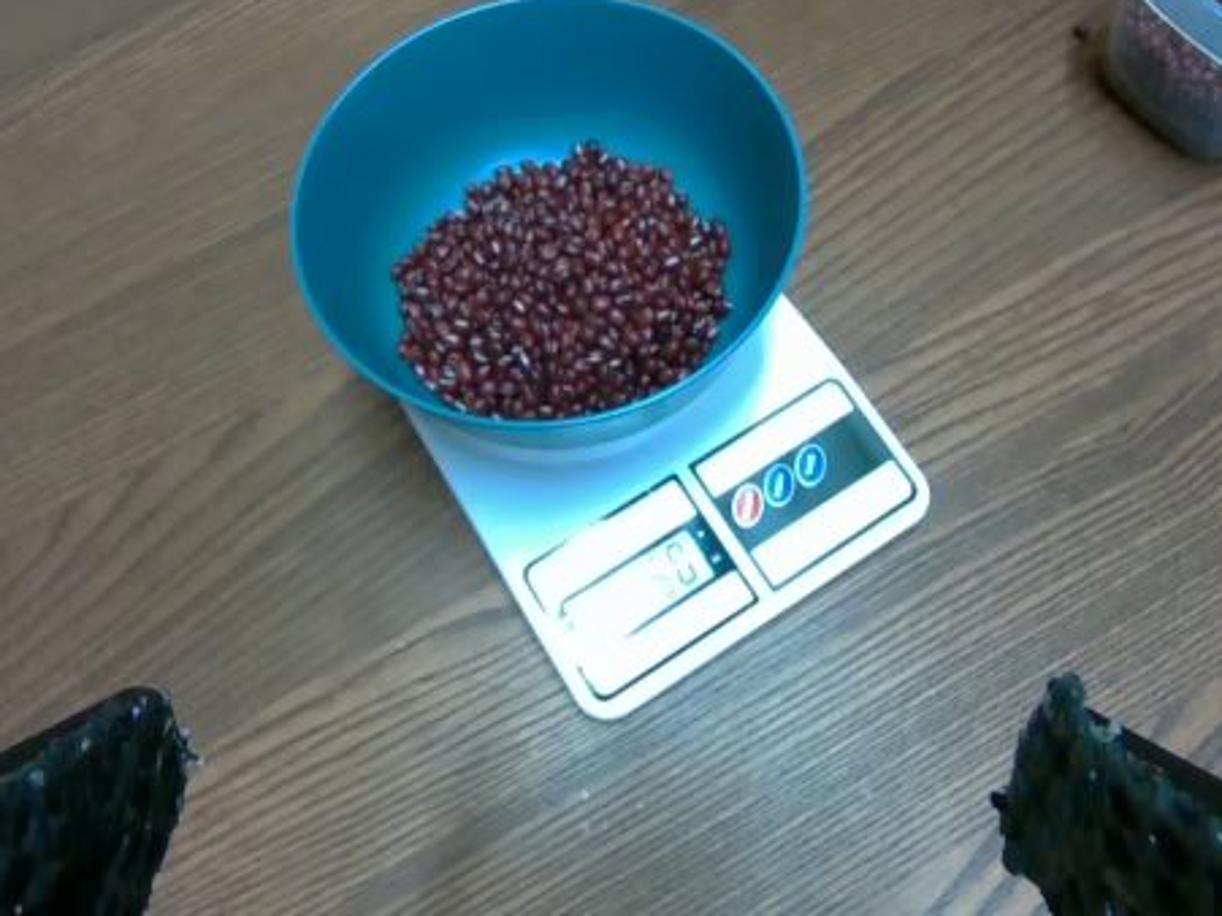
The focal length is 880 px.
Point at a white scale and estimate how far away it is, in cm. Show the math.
Location: (686, 562)
Edge pixels: (503, 571), (846, 370)
Apparent span = sqrt((846 - 503)^2 + (571 - 370)^2) = 398 px
Physical span ≈ 15.2 cm
Distance from the camera = focal length * physical span / apparent span = 880 * 15.2 / 398 = 33.6 cm
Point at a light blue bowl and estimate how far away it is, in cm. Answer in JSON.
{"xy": [548, 207], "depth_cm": 34.2}
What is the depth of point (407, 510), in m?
0.354
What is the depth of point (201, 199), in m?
0.422
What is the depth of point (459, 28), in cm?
31.6
